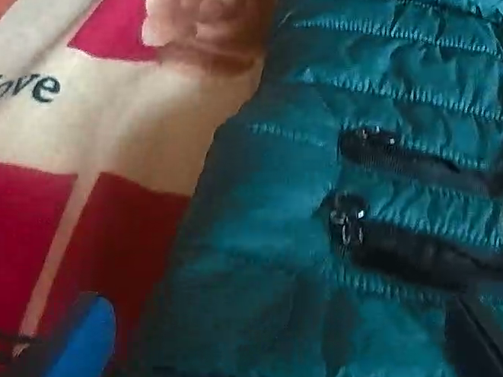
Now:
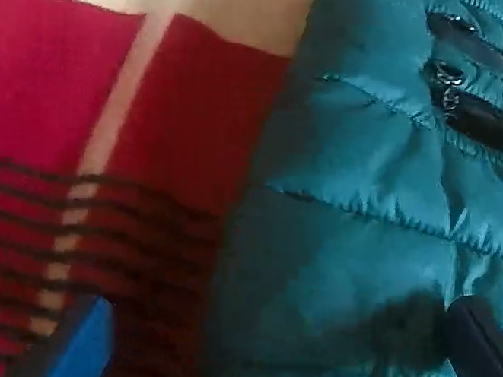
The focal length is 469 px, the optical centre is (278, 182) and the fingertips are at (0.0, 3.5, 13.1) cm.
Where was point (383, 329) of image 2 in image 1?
out of view
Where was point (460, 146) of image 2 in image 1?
[363, 286]
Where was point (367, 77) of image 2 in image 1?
[243, 237]
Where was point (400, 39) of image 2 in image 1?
[293, 180]
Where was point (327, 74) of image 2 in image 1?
[201, 242]
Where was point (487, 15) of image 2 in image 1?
[426, 110]
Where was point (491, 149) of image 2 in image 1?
[403, 282]
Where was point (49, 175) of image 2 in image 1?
out of view
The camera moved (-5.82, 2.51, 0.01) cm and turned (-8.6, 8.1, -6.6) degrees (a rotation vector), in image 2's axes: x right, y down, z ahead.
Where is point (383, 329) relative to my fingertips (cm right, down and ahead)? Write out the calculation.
Same point in image 1: out of view, so can't triangulate
Depth: about 10.7 cm
Right of the camera: about 2.5 cm
Down from the camera: about 3.6 cm
Offset = (right, down, depth) - fingertips = (2.5, 3.6, 10.7) - (0.0, 3.5, 13.1) = (2.5, 0.1, -2.4) cm
Is that point where the fingertips would close? maybe
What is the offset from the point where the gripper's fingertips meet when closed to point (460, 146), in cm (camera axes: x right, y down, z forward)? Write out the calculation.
Same point in image 1: (363, 286)
Lens distortion: noticeable, but triangulation still works here
Without the rotation = (363, 286) rotated by (8.6, -8.1, 6.6) degrees = (287, 218)
Shift in x = 287 - 460 = -173 px
Pixels from centre = 287 - 278 = 9 px
Depth = (focal length * move right - pixels from centre * move ahead) / shift = (469 * (-5.82) - 9 * 0.01) / (-173) = (-2729.58 - 0.09) / (-173) = -2729.67 / (-173) = 15.8 cm
Right of the camera: about 6.5 cm
Down from the camera: about -1.3 cm
Offset = (right, down, depth) - fingertips = (6.5, -1.3, 15.8) - (0.0, 3.5, 13.1) = (6.5, -4.8, 2.7) cm
Is that point where the fingertips would close? no
